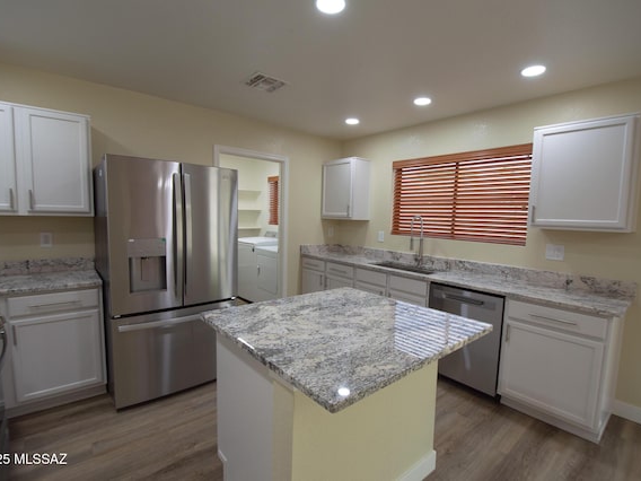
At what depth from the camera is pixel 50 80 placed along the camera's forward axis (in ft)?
8.22

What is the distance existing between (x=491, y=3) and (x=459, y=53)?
1.53ft

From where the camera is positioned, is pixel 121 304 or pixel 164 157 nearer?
pixel 121 304

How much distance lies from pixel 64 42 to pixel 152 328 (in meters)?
1.95

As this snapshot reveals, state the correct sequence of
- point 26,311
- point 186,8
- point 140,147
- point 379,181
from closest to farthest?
point 186,8 → point 26,311 → point 140,147 → point 379,181

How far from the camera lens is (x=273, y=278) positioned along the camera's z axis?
4.23m

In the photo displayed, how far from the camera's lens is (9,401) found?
217 cm

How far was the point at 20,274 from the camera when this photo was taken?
99.1 inches

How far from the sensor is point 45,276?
2.51 meters

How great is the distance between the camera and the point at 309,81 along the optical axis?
249 centimetres

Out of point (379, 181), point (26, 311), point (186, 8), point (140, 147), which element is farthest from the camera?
point (379, 181)

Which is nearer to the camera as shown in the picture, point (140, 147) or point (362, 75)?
point (362, 75)

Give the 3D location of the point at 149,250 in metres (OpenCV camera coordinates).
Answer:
(-1.24, 0.07, 2.37)

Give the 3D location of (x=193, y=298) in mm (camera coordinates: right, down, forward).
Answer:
(-1011, 464, 2592)

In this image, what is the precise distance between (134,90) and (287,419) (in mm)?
2974

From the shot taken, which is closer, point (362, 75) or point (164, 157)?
point (362, 75)

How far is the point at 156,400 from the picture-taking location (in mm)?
2502

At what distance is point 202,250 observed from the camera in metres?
2.60

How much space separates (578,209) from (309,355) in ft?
7.42

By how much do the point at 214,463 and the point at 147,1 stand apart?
2503 mm

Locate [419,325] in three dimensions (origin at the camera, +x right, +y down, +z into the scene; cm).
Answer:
(47, 40, 149)

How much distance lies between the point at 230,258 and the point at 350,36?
187cm

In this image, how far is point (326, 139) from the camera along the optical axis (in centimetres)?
432
